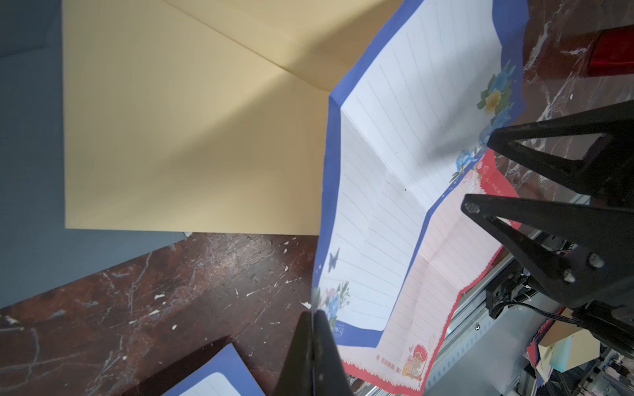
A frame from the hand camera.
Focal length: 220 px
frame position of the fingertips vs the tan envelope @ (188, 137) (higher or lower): Lower.
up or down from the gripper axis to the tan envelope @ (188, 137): Up.
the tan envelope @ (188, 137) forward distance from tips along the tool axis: 5.4 cm.
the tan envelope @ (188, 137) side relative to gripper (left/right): Left.
